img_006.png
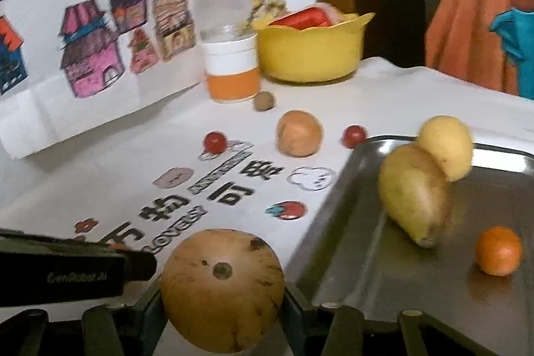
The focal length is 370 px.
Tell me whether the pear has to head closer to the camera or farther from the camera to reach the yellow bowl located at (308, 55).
farther
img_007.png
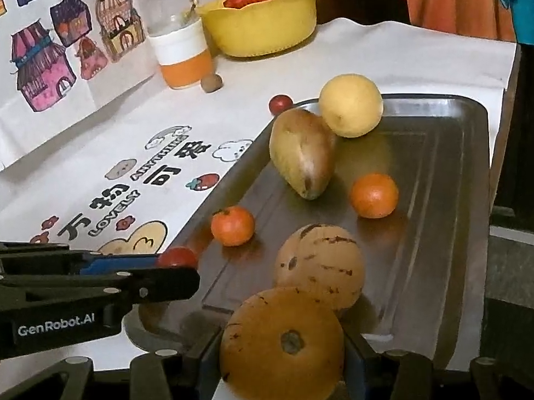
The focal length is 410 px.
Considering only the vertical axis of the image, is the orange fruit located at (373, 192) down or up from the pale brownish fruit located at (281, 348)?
up
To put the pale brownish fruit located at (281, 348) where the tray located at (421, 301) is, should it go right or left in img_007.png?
right
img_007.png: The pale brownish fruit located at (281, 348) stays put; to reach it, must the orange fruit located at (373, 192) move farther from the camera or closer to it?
closer
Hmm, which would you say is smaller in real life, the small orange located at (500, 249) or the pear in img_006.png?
the small orange
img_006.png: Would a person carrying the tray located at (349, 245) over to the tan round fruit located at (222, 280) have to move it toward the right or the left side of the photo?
left
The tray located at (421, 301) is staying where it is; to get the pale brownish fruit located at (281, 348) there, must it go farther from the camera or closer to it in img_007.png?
farther
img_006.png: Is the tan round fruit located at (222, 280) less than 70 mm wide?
yep
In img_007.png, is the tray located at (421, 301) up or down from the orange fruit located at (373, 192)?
down
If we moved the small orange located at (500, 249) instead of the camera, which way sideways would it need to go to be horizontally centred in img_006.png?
left
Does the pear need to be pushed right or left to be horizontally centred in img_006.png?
left
